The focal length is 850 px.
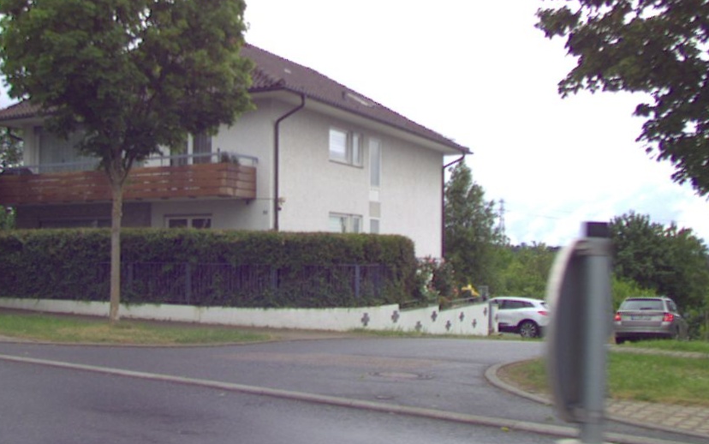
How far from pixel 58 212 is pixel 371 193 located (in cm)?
1107

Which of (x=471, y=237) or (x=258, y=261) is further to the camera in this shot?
(x=471, y=237)

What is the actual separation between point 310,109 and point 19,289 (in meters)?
10.1

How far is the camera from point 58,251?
21.6 meters

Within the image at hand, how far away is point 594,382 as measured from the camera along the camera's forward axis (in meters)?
9.07

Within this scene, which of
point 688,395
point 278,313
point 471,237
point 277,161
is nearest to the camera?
point 688,395

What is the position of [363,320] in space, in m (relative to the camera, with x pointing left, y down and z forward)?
(-0.16, 2.24, 20.27)

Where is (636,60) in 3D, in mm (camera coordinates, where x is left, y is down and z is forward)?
(-3504, -1978, 11404)

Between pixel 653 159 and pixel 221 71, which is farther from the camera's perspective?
pixel 221 71

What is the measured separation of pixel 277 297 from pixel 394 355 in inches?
245

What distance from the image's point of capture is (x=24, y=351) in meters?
11.8

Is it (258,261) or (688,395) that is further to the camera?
(258,261)

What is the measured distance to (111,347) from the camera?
13.1 meters

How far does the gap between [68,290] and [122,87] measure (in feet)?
28.7

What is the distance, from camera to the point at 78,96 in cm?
1426

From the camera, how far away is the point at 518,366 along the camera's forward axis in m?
11.8

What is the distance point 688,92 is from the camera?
11.7 m

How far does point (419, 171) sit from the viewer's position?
1407 inches

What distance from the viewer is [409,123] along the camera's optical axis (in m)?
38.4

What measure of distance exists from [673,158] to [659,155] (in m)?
0.17

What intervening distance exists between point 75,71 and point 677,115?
9.12m

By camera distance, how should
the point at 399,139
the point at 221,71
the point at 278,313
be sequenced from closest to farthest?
the point at 221,71
the point at 278,313
the point at 399,139

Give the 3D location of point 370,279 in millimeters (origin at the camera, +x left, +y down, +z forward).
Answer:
(-322, 1328, 20815)
